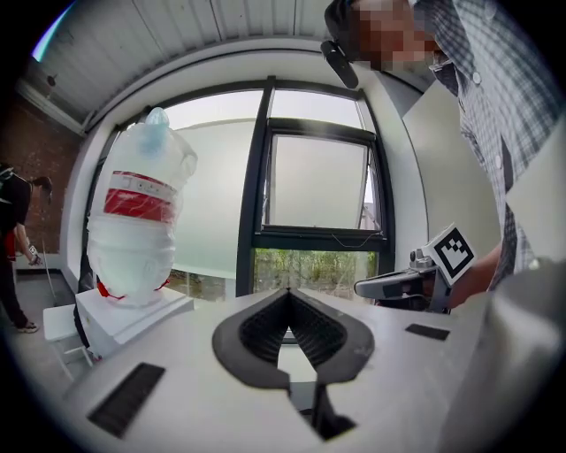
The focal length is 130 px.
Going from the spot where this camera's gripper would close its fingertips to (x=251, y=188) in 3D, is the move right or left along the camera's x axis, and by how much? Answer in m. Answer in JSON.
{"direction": "left", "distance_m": 0.200}

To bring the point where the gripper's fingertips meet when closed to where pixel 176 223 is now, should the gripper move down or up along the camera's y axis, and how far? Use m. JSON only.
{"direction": "up", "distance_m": 0.059}

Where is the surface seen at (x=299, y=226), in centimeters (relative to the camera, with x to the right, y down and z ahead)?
(8.1, 1.0, 75.1)

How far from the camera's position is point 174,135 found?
26.7 cm

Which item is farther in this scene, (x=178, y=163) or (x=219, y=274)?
(x=219, y=274)

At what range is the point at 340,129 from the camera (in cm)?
84.7

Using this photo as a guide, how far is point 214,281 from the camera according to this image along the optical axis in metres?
0.817

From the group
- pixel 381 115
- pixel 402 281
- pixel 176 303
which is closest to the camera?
pixel 402 281

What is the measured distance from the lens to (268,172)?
95.7 cm

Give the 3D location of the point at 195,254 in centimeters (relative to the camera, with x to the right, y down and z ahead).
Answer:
(-61.5, 20.1, 80.7)

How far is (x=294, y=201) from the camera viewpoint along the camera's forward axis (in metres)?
0.963

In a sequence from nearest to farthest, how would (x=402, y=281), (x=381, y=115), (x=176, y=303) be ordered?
(x=402, y=281), (x=176, y=303), (x=381, y=115)

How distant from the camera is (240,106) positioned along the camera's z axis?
37.05 inches

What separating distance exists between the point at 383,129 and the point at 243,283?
1459 mm

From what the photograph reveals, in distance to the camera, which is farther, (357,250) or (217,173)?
(217,173)

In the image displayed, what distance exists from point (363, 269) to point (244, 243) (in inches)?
31.76

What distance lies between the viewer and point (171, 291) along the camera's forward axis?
0.322 metres

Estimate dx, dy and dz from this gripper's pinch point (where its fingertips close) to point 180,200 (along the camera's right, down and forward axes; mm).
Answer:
(-337, -132, 244)

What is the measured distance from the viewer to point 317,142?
0.943m

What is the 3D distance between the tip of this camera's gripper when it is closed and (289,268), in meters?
0.749

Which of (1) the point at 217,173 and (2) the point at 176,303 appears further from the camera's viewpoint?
(1) the point at 217,173

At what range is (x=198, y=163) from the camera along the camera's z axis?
0.872m

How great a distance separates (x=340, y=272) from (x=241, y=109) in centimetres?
156.0

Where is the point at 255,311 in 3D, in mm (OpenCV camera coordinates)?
(-17, 48, 65)

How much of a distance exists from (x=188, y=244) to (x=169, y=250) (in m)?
0.629

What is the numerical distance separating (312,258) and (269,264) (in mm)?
280

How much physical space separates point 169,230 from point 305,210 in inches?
32.24
